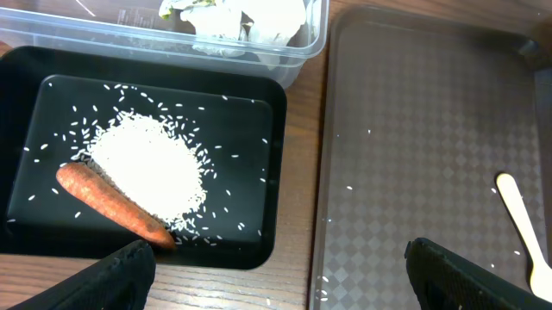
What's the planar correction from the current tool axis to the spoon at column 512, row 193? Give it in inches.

11.0 right and 4.5 down

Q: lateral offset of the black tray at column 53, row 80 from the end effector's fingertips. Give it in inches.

9.5 left

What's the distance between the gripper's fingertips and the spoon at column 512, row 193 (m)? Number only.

0.365

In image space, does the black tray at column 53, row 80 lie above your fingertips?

yes

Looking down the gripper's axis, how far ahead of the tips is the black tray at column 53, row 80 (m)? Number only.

0.230

